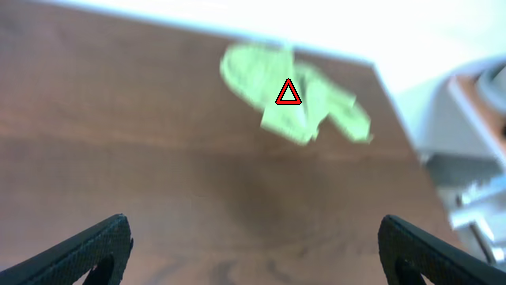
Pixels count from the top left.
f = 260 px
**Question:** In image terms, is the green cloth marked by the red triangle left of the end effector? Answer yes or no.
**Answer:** No.

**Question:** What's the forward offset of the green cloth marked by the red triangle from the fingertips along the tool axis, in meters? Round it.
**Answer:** 0.44 meters.

